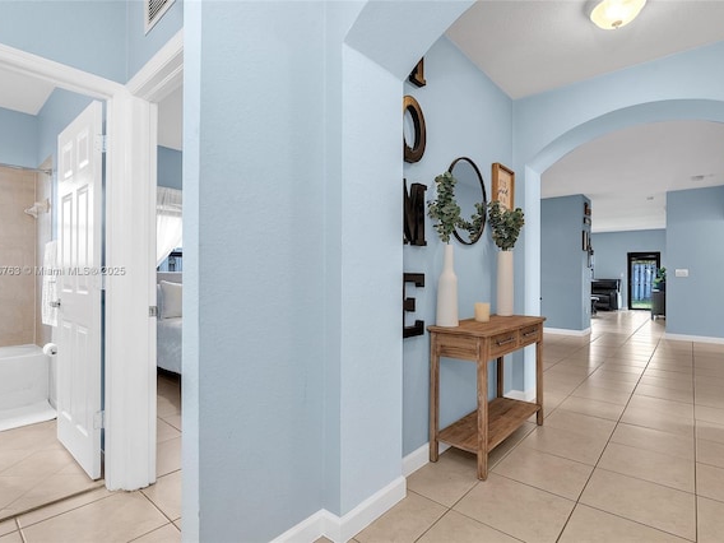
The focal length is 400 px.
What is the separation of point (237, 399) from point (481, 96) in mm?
2651

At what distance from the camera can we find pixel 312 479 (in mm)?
1620

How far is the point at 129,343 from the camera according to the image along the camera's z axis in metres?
2.03

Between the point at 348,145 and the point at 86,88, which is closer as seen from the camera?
the point at 348,145

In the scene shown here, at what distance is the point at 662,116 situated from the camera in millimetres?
2975

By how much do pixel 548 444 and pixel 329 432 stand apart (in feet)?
5.38

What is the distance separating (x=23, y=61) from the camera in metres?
1.80

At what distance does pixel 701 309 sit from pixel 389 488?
23.1ft

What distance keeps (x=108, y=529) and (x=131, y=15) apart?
2520mm

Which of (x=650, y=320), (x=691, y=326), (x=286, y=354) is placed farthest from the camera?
(x=650, y=320)

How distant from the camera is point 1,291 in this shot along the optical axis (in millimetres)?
3893

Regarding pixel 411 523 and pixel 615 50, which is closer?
pixel 411 523

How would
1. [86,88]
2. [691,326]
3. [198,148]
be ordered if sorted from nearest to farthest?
[198,148] → [86,88] → [691,326]

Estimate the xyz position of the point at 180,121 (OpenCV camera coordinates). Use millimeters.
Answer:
(-1761, -1454, 3889)

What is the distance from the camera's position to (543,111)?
3.24 meters

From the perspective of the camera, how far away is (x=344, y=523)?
159 cm

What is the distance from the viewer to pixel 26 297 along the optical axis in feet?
13.1

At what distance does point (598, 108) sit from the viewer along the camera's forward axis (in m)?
2.97

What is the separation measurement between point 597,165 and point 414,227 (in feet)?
14.6

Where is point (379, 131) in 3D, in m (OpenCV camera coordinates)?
(0.08, -0.62, 1.75)

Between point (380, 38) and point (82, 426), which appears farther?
point (82, 426)

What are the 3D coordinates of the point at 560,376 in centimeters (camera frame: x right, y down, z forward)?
(209, 111, 414)

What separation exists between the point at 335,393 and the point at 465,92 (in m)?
2.22
